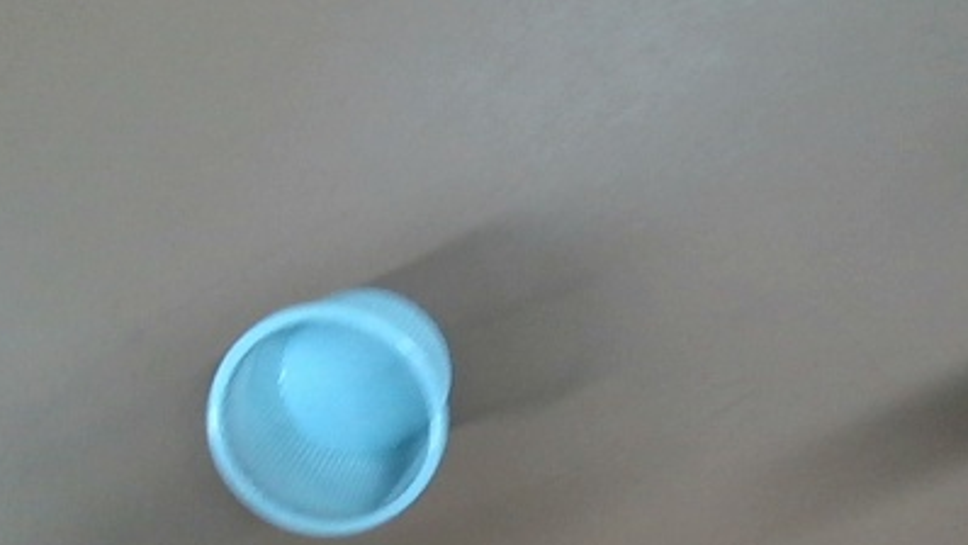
How wide does the blue cup measure? (in cm) Answer: around 9.1 centimetres
How much distance separates the camera from the blue cup? (in cm) Answer: around 45.0 centimetres
